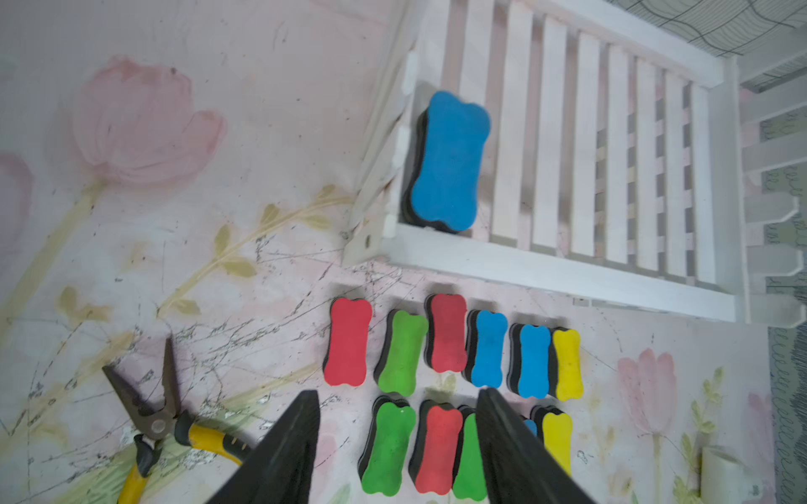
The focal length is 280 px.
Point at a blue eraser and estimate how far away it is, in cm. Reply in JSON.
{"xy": [441, 200], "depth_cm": 15.0}
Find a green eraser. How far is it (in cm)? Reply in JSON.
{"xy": [407, 328], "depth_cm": 27.3}
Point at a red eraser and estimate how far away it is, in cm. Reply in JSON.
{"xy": [351, 313], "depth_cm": 25.9}
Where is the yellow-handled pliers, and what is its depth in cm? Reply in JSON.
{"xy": [164, 422], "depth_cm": 22.2}
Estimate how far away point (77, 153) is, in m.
0.232
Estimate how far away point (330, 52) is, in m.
0.300
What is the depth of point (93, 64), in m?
0.241
